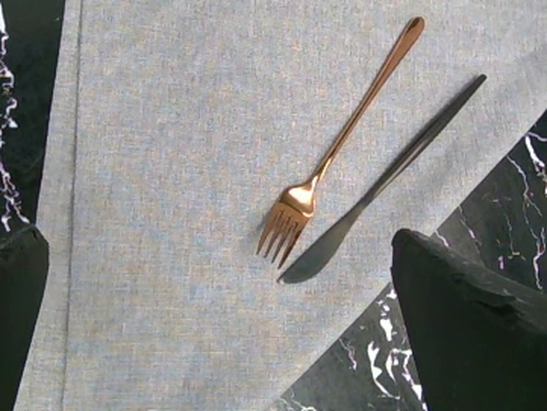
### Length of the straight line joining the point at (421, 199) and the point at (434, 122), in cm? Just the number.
5.7

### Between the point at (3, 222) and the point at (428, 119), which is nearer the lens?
point at (3, 222)

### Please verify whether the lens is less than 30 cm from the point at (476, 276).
yes

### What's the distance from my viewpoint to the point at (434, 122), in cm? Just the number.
41.9

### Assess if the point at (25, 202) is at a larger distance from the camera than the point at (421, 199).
no

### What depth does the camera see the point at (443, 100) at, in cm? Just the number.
42.4

